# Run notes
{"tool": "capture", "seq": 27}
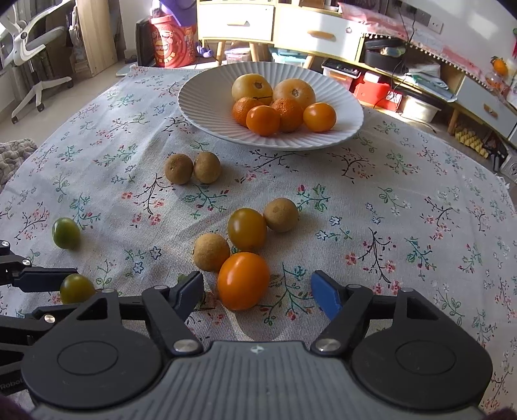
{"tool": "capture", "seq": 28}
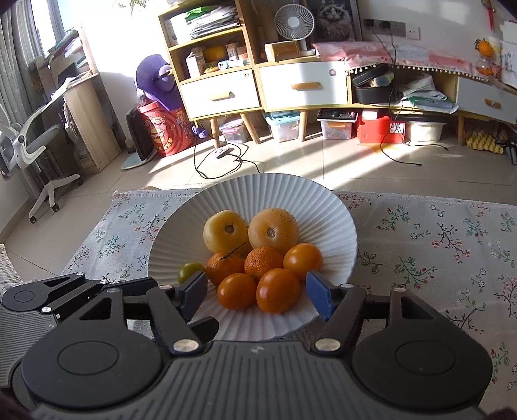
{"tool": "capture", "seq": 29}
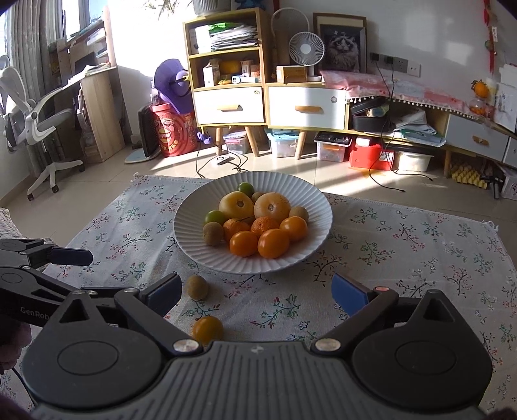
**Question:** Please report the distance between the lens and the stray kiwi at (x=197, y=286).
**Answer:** 246 millimetres

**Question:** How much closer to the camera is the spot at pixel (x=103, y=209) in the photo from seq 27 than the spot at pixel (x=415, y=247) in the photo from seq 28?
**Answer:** 34 millimetres

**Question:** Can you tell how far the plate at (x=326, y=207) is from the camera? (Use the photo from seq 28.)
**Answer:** 242 millimetres

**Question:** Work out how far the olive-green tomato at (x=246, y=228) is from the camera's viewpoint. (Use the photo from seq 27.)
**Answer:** 161 millimetres

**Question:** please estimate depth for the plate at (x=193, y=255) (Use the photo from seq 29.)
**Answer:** 255 millimetres

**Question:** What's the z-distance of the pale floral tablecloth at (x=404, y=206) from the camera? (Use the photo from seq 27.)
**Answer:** 204 millimetres

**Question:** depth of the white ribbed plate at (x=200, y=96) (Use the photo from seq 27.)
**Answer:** 243 millimetres

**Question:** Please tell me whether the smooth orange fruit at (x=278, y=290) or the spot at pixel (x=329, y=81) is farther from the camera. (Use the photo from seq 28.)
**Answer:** the spot at pixel (x=329, y=81)

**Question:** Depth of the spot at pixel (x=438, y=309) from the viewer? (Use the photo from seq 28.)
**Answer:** 161 millimetres

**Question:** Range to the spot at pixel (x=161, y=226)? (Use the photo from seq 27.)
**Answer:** 177 millimetres

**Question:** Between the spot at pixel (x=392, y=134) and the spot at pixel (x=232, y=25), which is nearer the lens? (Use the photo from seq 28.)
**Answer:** the spot at pixel (x=232, y=25)

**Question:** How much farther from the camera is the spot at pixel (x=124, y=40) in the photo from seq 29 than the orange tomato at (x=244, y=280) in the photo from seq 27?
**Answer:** 1018 millimetres

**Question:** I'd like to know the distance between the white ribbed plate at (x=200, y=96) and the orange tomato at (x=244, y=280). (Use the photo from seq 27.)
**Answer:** 212 millimetres

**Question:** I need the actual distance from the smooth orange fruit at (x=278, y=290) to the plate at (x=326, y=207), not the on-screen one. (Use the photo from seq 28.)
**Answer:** 112 millimetres

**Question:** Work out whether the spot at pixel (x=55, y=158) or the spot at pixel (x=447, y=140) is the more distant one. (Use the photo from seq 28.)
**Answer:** the spot at pixel (x=55, y=158)

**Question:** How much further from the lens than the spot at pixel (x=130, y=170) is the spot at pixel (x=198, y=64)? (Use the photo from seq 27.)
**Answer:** 890 millimetres

